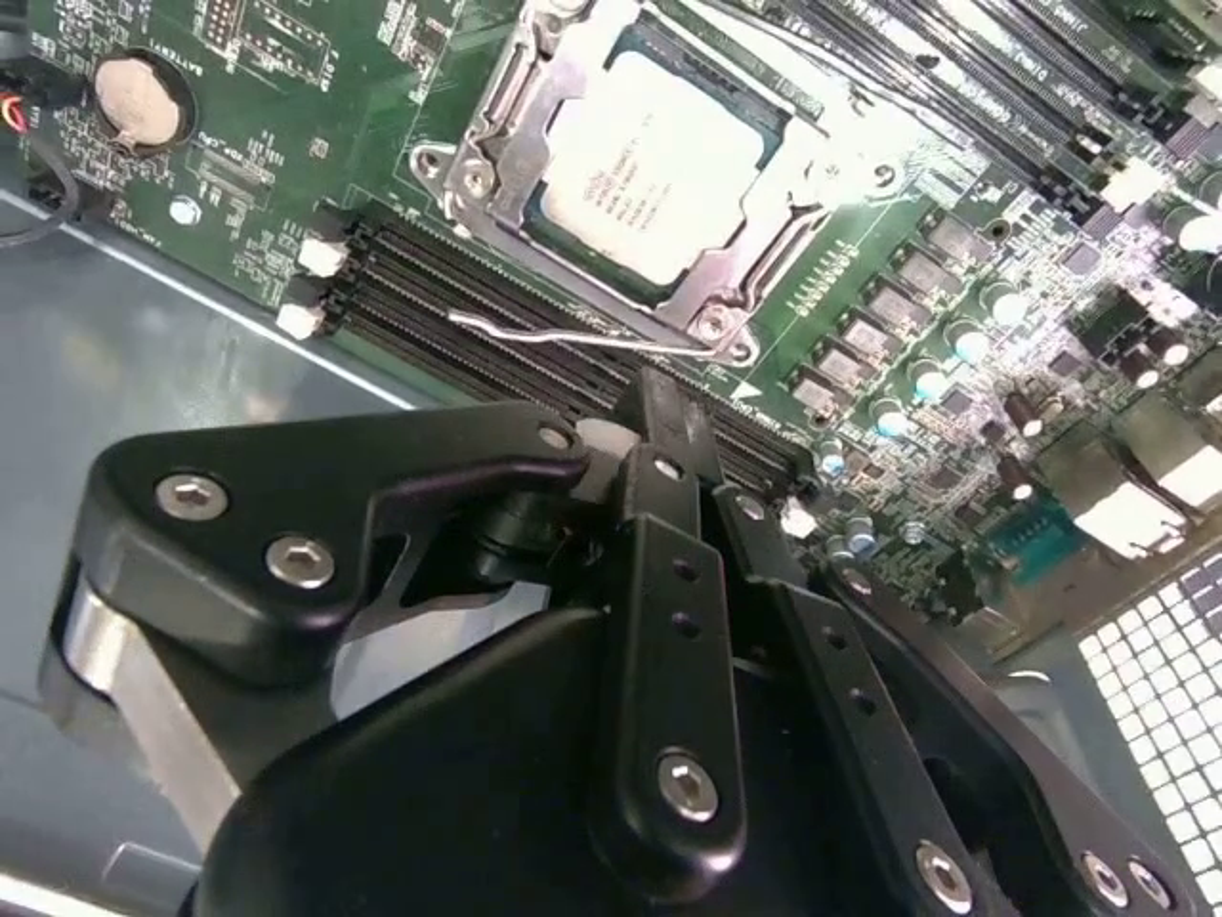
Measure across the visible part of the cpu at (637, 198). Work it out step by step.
Actual size ≈ 4.4 cm
Edge pixels: (602, 255), (704, 93)
Apparent size = √((704 - 602)² + (255 - 93)²) = 191 px
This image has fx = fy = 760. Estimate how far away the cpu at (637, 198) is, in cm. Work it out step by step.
Depth = focal length × actual size / apparent size = 760 × 4.4 / 191 = 17.5 cm
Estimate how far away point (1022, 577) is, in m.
0.234
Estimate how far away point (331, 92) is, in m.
0.181
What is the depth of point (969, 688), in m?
0.105
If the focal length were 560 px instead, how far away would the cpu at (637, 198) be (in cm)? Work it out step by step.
Depth = focal length × actual size / apparent size = 560 × 4.4 / 191 = 12.9 cm
